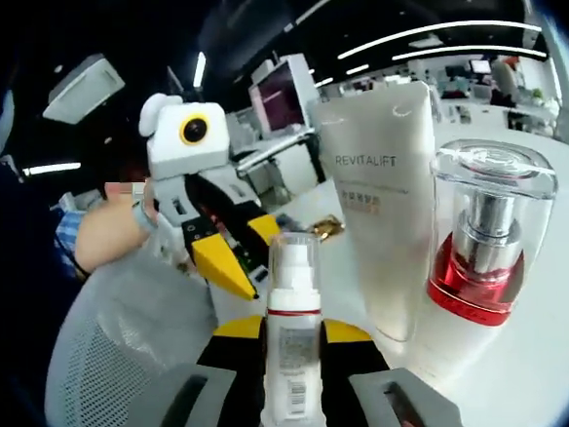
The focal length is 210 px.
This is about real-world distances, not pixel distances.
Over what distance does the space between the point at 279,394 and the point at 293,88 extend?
2.149ft

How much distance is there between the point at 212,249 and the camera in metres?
0.122

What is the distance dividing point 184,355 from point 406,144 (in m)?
0.277

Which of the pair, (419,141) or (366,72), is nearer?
(419,141)

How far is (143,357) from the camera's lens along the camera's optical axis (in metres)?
0.134

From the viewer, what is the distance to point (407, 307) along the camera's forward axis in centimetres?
9.1

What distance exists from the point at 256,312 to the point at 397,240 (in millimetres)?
213

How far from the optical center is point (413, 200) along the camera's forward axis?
64mm

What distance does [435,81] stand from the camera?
3.368 metres

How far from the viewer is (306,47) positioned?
3582mm

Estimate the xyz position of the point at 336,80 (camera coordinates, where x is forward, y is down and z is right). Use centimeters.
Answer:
(438.6, -344.0, 127.8)

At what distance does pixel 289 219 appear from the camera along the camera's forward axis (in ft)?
1.384

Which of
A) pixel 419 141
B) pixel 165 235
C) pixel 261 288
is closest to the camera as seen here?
pixel 419 141

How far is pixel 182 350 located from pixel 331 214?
328 mm

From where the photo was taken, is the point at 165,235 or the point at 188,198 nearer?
the point at 165,235

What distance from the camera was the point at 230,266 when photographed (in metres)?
0.118

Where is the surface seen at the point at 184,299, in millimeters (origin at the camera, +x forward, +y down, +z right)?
(283, 135, -162)

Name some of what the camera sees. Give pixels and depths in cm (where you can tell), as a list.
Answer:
- red serum bottle [480,244]
- pump bottle [291,341]: 8.8 cm
